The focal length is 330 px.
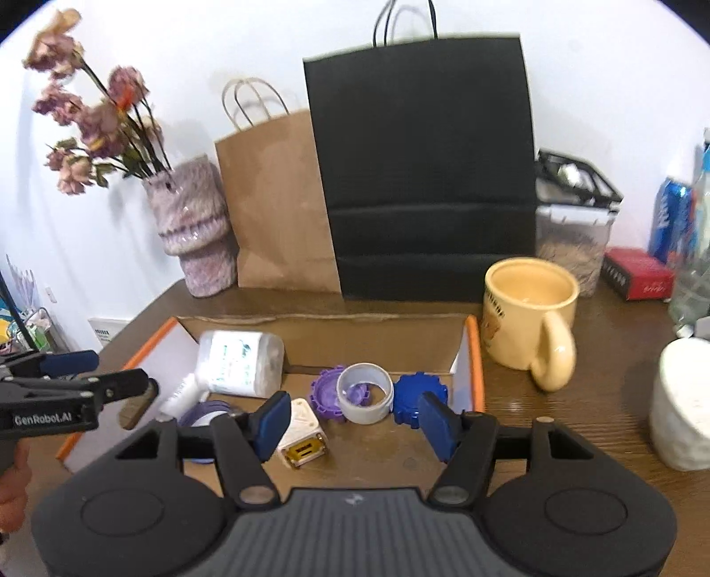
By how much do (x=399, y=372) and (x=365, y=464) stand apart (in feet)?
0.345

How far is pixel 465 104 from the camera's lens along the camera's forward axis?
11.01 inches

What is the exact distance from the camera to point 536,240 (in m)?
0.344

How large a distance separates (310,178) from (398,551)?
0.451 meters

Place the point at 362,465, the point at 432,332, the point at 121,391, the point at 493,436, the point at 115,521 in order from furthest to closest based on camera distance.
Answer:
the point at 432,332, the point at 362,465, the point at 121,391, the point at 493,436, the point at 115,521

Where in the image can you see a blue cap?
(414,395)

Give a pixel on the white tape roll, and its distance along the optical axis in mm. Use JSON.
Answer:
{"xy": [364, 393], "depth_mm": 272}

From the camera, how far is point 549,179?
311 millimetres

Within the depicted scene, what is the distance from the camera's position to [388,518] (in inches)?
1.96

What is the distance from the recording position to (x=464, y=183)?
0.331 metres

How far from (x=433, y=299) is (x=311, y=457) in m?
0.262

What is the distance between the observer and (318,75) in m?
0.306

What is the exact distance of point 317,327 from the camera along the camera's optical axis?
0.315m

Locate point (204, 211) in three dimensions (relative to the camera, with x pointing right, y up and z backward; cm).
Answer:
(-25.3, 18.0, -48.7)

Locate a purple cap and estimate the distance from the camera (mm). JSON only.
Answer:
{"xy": [326, 395], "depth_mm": 287}

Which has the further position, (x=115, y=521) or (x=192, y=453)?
(x=192, y=453)

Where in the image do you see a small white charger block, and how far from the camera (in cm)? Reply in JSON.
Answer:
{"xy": [302, 432], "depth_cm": 24.3}

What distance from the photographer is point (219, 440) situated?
77 mm

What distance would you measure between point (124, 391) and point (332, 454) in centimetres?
16.9

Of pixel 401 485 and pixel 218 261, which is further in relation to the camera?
pixel 218 261

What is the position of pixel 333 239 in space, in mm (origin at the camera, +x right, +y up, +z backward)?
(-30, 106, -425)
